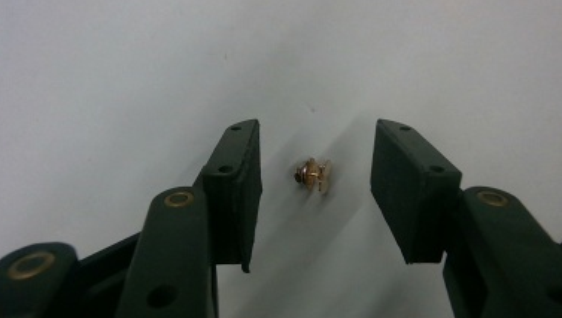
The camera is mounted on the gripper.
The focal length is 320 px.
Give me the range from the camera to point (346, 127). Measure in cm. 11.3 centimetres.
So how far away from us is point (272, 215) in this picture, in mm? 112 millimetres.
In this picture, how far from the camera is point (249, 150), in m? 0.084 metres.
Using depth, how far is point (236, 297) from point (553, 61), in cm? 13.8 centimetres.
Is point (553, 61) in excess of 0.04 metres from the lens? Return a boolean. True
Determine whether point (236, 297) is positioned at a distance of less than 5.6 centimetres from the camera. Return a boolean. False
